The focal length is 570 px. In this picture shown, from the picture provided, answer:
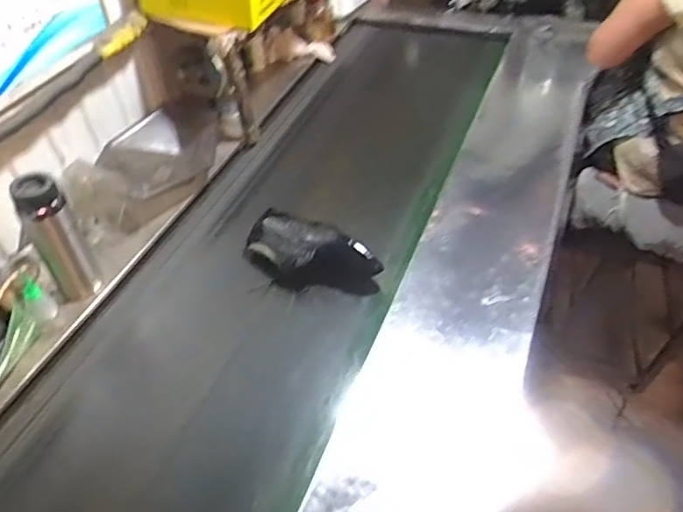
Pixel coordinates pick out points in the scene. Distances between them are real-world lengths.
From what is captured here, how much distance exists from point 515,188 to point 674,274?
0.66m

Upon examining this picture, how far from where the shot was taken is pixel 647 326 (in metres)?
1.48

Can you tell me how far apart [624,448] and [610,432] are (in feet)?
0.17

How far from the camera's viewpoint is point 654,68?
1066 millimetres

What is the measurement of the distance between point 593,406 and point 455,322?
78.4 centimetres

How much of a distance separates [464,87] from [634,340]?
0.77 metres

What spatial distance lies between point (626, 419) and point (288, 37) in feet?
4.45

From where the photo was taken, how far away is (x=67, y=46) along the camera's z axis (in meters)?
1.06

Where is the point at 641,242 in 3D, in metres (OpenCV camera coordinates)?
(0.587, -0.027, 1.150)

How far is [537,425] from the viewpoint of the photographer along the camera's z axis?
1601 millimetres

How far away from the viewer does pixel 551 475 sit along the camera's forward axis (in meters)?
1.66

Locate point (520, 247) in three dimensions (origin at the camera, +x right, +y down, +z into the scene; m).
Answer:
(0.323, -0.015, 1.053)

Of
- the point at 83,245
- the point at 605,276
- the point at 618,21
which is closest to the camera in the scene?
the point at 83,245

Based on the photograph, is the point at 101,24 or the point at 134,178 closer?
the point at 101,24

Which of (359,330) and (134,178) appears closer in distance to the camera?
(359,330)

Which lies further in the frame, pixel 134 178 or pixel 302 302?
pixel 134 178

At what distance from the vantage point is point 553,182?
3.646ft

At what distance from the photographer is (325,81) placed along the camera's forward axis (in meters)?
1.37

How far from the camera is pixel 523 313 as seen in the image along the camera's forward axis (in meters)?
0.93

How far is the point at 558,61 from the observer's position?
140.1 cm

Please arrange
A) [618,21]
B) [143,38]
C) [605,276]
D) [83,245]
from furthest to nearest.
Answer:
1. [605,276]
2. [143,38]
3. [618,21]
4. [83,245]

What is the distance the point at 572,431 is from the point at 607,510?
23.8 centimetres

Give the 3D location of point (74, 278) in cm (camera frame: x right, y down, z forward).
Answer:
(-47.8, 4.0, 99.9)
